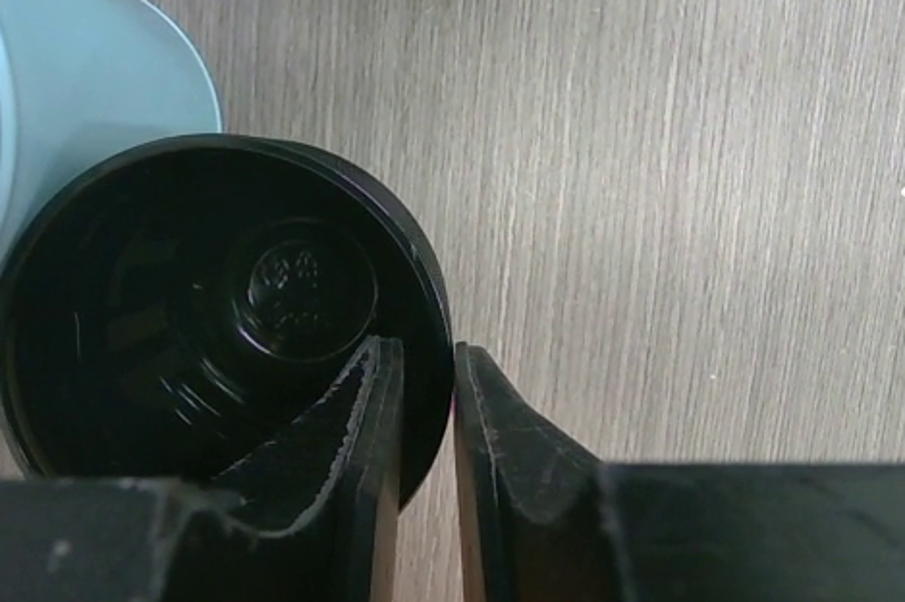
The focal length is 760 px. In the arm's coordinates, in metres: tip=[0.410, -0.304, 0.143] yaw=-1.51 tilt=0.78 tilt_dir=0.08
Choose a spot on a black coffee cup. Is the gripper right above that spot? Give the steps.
Black coffee cup: pixel (193, 290)
Going straight down, the gripper lands at: (425, 353)
Offset right in the image ≈ -0.065 m
Offset up in the image ≈ 0.005 m
Image right, in the arm's axes = (cos(yaw), sin(yaw)) = (cos(-1.51), sin(-1.51)) = (0.061, -0.998)
Image up, in the arm's axes = (-sin(yaw), cos(yaw)) = (0.998, 0.061)
Move = offset right * image right + offset up * image up = -0.065 * (0.061, -0.998) + 0.005 * (0.998, 0.061) = (0.001, 0.065) m
Goal = tip + move = (0.410, -0.304) + (0.001, 0.065) = (0.411, -0.239) m
Distance to move = sqrt(0.001^2 + 0.065^2) = 0.065 m
Lined up (within 0.02 m)? 0.065 >= 0.02, so no
